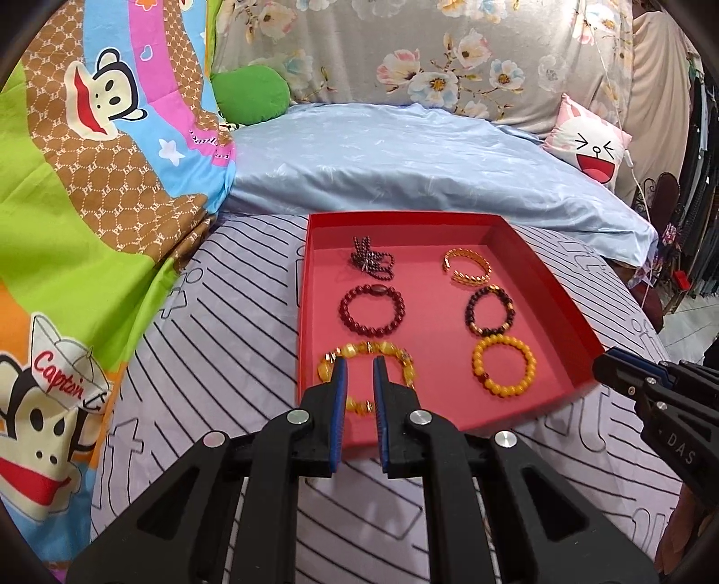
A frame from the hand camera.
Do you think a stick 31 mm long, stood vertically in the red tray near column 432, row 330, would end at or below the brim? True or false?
true
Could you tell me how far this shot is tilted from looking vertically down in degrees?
46
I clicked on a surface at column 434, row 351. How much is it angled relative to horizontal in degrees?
1
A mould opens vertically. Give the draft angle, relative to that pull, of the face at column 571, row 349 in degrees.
3
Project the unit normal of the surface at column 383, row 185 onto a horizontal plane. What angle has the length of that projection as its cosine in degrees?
7
